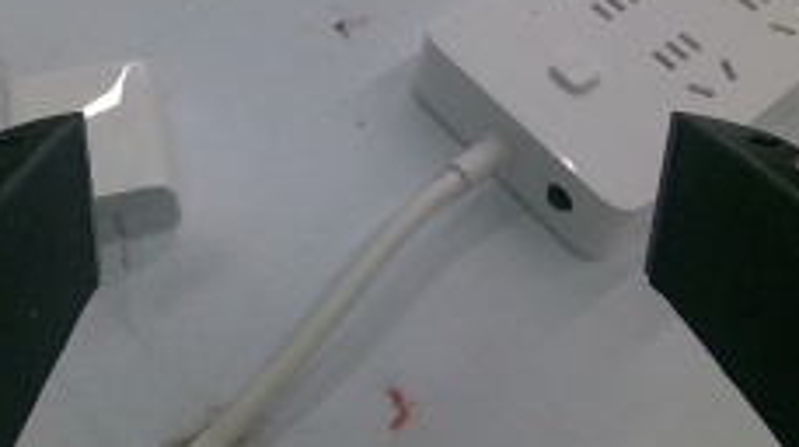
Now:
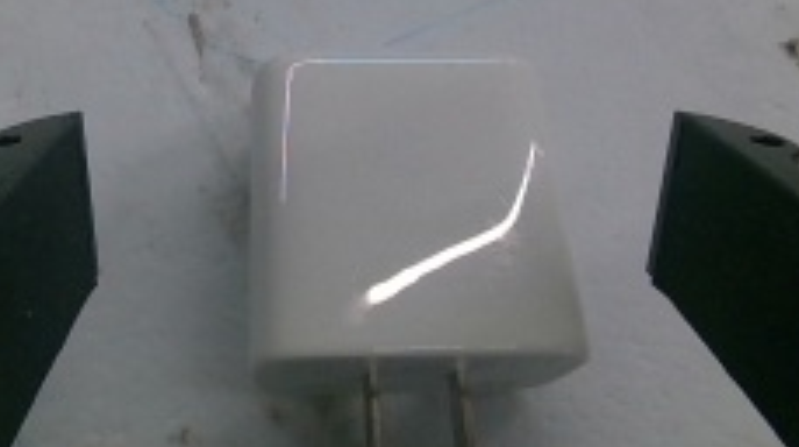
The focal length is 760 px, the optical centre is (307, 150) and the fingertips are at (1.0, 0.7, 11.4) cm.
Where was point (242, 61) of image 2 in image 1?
[15, 96]
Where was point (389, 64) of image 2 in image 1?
[70, 76]
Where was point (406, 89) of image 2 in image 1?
[80, 86]
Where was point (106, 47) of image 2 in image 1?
out of view
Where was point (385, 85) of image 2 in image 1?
[69, 86]
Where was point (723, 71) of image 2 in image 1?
[299, 48]
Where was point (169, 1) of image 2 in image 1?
out of view
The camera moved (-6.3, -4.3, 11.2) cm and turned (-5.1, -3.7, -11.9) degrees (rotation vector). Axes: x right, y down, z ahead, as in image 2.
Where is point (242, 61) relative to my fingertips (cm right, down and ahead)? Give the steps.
Same point in image 1: (15, 96)
Lens distortion: small
With the camera's turn undone = (15, 96) rotated by (5.1, 3.7, 11.9) degrees = (90, -24)
Parallax in x = 90 − 242 = -152 px
Pixels from centre = 90 − 307 = -217 px
Depth = (focal length × move right − pixels from centre × move ahead) ÷ parallax = (760 × (-6.3) − (-217) × 11.2) ÷ (-152) = (-4788 − (-2430.4)) ÷ (-152) = -2357.6 ÷ (-152) = 15.5 cm
Right of the camera = (x − centre x) × depth ÷ focal length = (242 − 307) × 15.5 ÷ 760 = -1.3 cm
Down from the camera = (y − centre y) × depth ÷ focal length = (61 − 150) × 15.5 ÷ 760 = -1.8 cm
Offset = (right, down, depth) − fingertips = (-1.3, -1.8, 15.5) − (1.0, 0.7, 11.4) = (-2.3, -2.5, 4.1) cm
If I closed now, would that point be between the fingertips? no
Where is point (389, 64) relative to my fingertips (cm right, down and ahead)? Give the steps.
Same point in image 1: (70, 76)
Lens distortion: small
With the camera's turn undone = (70, 76) rotated by (5.1, 3.7, 11.9) degrees = (147, -33)
Parallax in x = 147 − 389 = -242 px
Pixels from centre = 147 − 307 = -160 px
Depth = (focal length × move right − pixels from centre × move ahead) ÷ parallax = (760 × (-6.3) − (-160) × 11.2) ÷ (-242) = (-4788 − (-1792)) ÷ (-242) = -2996 ÷ (-242) = 12.4 cm
Right of the camera = (x − centre x) × depth ÷ focal length = (389 − 307) × 12.4 ÷ 760 = 1.3 cm
Down from the camera = (y − centre y) × depth ÷ focal length = (64 − 150) × 12.4 ÷ 760 = -1.4 cm
Offset = (right, down, depth) − fingertips = (1.3, -1.4, 12.4) − (1.0, 0.7, 11.4) = (0.3, -2.1, 1.0) cm
If I closed now, would that point be between the fingertips? no
